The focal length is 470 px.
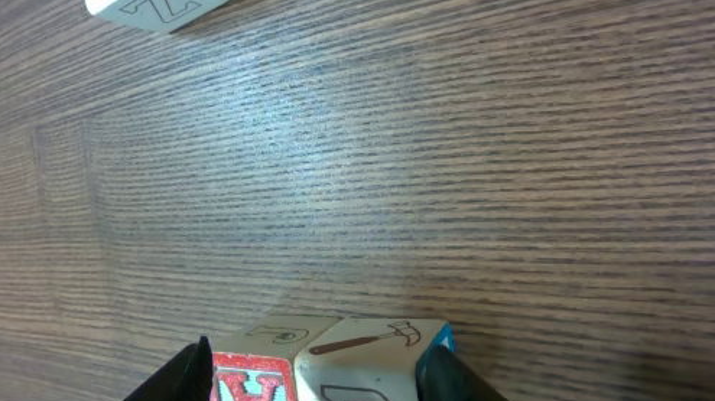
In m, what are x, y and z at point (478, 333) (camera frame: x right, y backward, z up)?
(0.030, -0.122, -0.034)

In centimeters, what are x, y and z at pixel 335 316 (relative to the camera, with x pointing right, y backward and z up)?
(-0.7, -13.9, -3.4)

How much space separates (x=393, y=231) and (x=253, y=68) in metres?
0.065

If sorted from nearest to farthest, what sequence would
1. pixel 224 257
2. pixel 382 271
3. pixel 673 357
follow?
pixel 673 357 → pixel 382 271 → pixel 224 257

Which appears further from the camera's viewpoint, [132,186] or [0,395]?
[0,395]

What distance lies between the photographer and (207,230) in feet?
0.510

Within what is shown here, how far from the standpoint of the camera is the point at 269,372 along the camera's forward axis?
4.43 inches

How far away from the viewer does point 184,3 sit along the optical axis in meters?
0.134

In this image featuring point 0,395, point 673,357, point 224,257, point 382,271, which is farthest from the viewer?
point 0,395

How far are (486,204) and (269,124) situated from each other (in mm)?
67

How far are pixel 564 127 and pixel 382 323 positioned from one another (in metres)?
0.065

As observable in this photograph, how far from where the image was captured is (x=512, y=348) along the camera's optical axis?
4.68 inches

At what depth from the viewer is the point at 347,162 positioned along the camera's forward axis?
131mm

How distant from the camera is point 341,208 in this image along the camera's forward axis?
5.26 inches

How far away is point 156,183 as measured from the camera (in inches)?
6.43

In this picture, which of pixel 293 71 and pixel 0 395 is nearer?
pixel 293 71

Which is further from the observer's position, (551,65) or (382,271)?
(382,271)

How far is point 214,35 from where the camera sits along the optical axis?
14.5 cm

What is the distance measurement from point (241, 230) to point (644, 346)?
0.111 metres

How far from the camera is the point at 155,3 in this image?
129 mm

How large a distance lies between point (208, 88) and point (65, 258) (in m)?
0.108

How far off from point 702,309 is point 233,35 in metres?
0.138

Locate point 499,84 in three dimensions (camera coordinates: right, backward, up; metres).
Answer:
(0.033, -0.113, 0.027)
